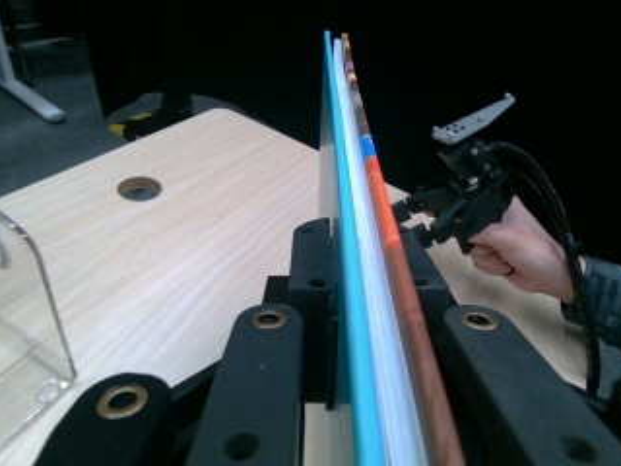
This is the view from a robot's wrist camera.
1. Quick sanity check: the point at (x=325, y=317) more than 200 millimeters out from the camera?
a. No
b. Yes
a
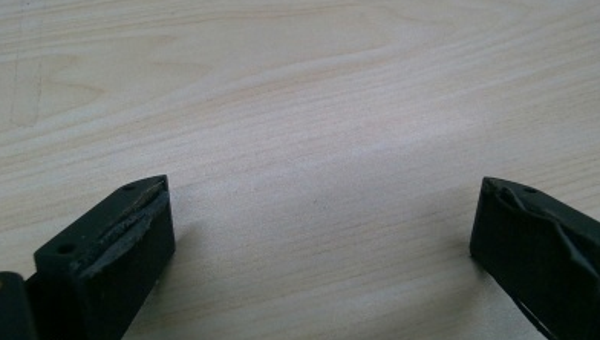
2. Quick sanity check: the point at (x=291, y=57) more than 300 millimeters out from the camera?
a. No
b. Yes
a
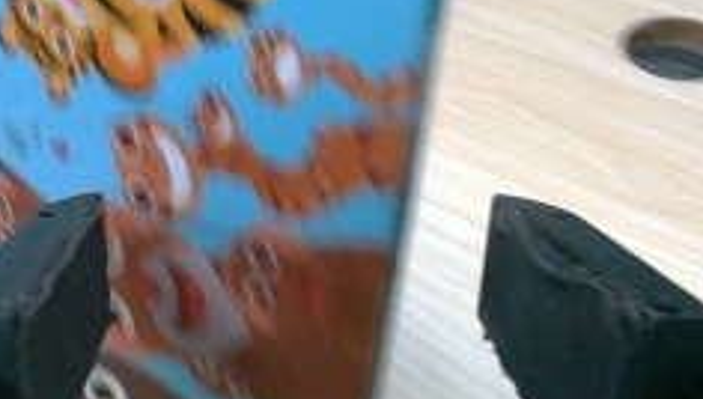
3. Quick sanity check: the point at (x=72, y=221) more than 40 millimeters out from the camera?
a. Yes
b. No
a
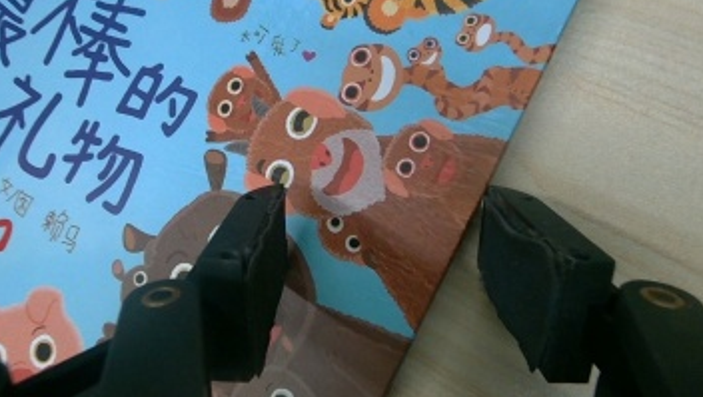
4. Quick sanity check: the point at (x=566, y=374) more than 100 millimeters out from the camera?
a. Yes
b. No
b
